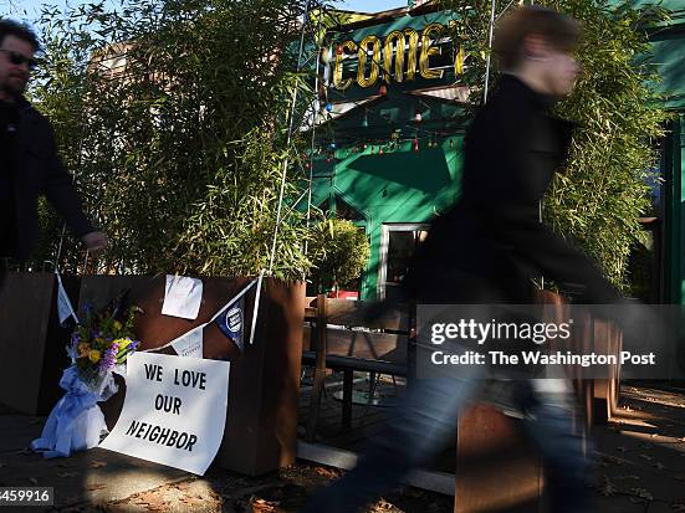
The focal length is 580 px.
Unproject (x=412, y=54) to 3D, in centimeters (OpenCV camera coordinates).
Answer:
(135, -392, 1119)

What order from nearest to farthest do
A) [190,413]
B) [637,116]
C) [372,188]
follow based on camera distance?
[190,413] → [637,116] → [372,188]

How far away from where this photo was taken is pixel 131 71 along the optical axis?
4.37 meters

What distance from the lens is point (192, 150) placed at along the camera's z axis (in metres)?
4.14

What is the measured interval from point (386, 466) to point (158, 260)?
2983mm

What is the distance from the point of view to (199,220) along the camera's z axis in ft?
12.9

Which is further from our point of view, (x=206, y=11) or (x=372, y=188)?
(x=372, y=188)

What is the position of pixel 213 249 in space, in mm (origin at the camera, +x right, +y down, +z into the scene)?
(-897, -52, 4028)

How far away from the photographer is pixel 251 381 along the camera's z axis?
3.62 metres

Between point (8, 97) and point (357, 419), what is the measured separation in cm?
405

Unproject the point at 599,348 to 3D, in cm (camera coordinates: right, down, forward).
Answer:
(148, 53, 332)

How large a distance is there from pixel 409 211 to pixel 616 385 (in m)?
5.42

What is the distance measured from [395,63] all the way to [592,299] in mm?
10649

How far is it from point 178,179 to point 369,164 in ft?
26.1

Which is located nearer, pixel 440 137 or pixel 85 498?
pixel 85 498

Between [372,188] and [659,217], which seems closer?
[659,217]

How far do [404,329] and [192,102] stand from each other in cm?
233

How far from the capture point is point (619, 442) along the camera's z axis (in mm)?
5086

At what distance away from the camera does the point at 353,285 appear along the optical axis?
37.5 ft

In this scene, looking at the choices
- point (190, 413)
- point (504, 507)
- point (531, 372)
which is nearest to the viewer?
point (531, 372)

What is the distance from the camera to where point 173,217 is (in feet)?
13.3

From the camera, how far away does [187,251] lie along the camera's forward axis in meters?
4.14

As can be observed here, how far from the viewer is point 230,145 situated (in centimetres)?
400
